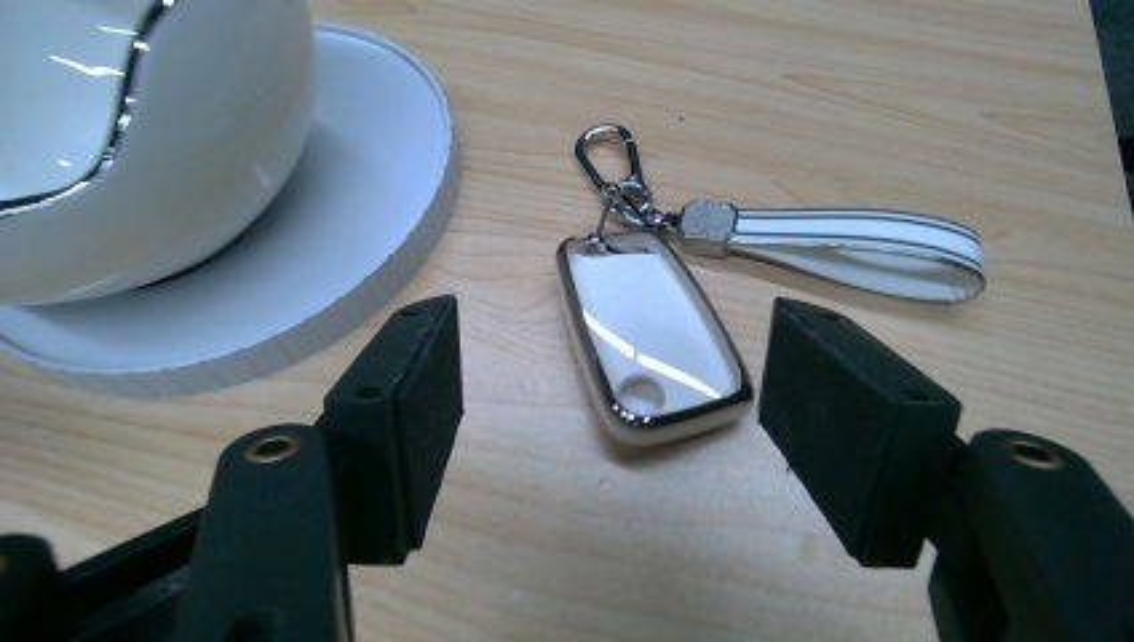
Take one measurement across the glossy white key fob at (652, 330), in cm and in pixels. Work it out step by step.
Physical span: about 4.0 cm
Opposite edges: (577, 354), (713, 311)
Span in pixels = sqrt((713 - 577)^2 + (354 - 311)^2) = 143 px
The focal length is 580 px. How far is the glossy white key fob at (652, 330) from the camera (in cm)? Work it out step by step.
Distance = focal length * physical span / span in pixels = 580 * 4.0 / 143 = 16.2 cm
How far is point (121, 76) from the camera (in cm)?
11.5
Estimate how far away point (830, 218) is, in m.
0.177
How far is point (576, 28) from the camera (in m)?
0.260
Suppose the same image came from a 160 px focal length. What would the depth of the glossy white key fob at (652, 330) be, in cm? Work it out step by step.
Distance = focal length * physical span / span in pixels = 160 * 4.0 / 143 = 4.5 cm
